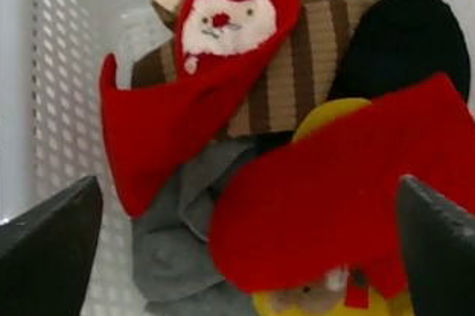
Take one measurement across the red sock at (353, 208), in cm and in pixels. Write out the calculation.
True size ≈ 8.9 cm
Endpoints: (315, 131), (396, 293)
Size in pixels = √((396 - 315)² + (293 - 131)²) = 181 px
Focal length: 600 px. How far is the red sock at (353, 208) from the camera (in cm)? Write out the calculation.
Distance from the camera = focal length × true size / size in pixels = 600 × 8.9 / 181 = 29.5 cm
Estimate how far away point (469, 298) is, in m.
0.100
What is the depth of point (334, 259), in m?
0.284
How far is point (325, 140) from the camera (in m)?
0.310
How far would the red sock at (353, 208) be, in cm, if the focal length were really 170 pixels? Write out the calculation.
Distance from the camera = focal length × true size / size in pixels = 170 × 8.9 / 181 = 8.4 cm
